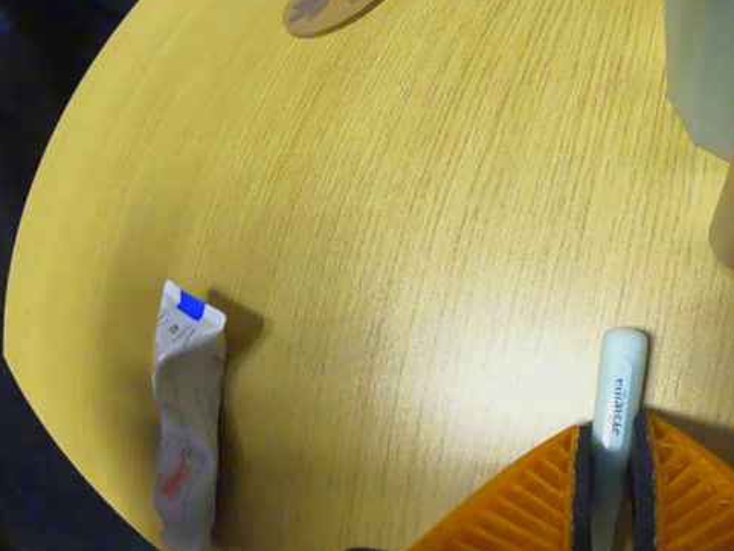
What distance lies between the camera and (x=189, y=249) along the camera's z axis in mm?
290

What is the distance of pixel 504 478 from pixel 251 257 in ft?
0.579

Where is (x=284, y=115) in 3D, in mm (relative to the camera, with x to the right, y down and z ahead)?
(-53, -95, 260)

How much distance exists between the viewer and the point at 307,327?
8.65 inches

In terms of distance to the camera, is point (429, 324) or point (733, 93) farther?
point (429, 324)

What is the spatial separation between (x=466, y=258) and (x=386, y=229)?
0.040 metres

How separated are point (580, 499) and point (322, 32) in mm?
287

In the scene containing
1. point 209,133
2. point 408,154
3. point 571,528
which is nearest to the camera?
point 571,528

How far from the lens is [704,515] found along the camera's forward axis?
3.03 inches

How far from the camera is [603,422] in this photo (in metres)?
0.134

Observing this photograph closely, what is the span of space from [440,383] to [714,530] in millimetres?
117

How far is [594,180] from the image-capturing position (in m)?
0.161

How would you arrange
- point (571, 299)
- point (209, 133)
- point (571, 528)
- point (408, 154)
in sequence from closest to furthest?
point (571, 528), point (571, 299), point (408, 154), point (209, 133)

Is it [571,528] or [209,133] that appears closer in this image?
[571,528]

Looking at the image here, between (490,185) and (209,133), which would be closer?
(490,185)

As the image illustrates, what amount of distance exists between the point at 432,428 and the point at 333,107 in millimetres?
176

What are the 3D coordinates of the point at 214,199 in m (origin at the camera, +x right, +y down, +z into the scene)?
(-0.096, -0.046, 0.282)

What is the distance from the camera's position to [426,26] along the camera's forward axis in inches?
8.80

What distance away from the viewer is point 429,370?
0.183 m

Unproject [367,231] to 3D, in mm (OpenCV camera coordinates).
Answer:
(0, -21, 211)

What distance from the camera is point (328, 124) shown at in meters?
0.239

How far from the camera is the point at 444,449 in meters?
0.176

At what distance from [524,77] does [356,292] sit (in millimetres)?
126
